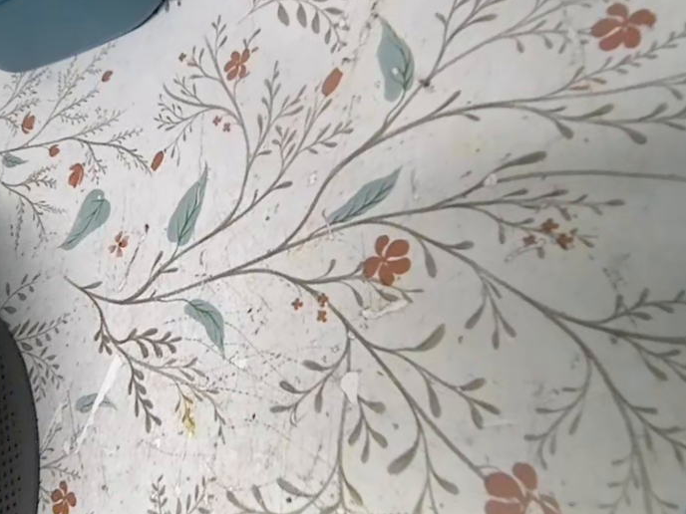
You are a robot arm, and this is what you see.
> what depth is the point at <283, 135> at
25.2 centimetres
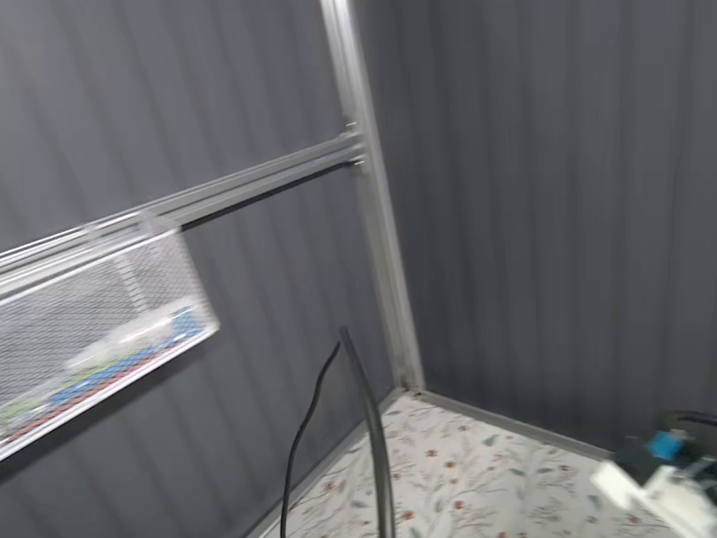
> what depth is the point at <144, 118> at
54.1 centimetres
